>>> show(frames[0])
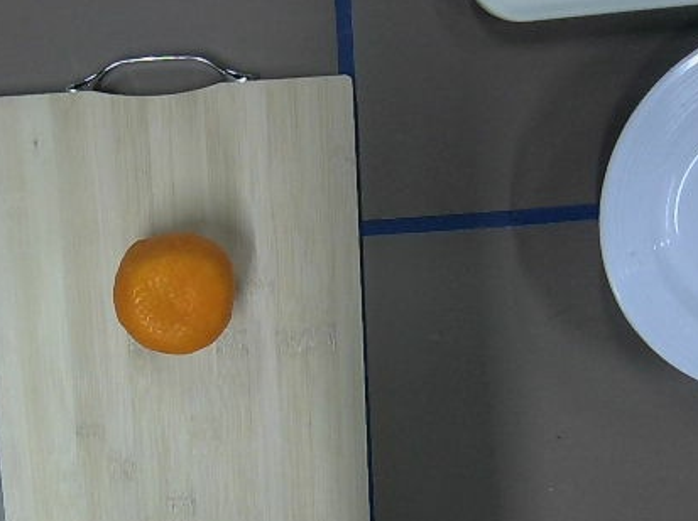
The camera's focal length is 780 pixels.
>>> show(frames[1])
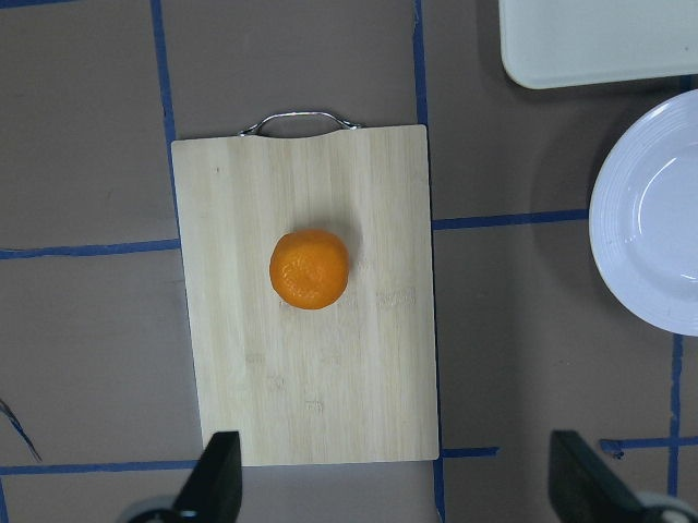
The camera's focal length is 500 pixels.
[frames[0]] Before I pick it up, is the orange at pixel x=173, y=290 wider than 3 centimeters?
Yes
